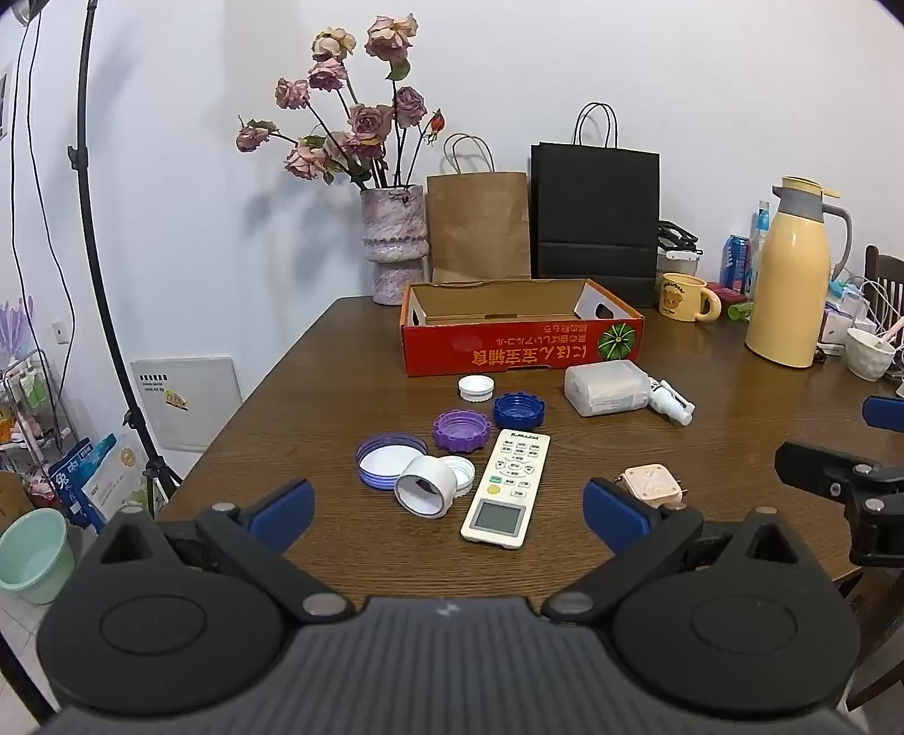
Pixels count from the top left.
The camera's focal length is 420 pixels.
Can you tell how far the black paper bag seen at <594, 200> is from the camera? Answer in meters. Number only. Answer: 0.721
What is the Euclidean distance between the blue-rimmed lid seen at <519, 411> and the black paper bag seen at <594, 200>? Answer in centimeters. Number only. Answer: 51.6
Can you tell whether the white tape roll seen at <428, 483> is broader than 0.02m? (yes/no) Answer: Yes.
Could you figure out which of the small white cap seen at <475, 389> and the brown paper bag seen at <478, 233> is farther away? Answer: brown paper bag
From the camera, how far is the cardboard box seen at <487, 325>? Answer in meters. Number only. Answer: 0.511
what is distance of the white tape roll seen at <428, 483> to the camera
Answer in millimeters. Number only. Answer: 308
